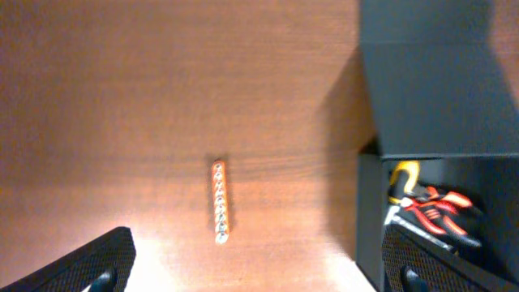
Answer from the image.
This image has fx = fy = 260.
1. To bring the box seen at (439, 89) to the strip seen at (219, 201), is the motion to the right or to the left in the image?
left
2. As seen in the frame, should the box seen at (439, 89) be carried up or down to reach the strip seen at (219, 201)?
down
3. Is the gripper's fingertip position past the box seen at (439, 89) after moving 10 centimeters forward? Reply YES or NO.
NO
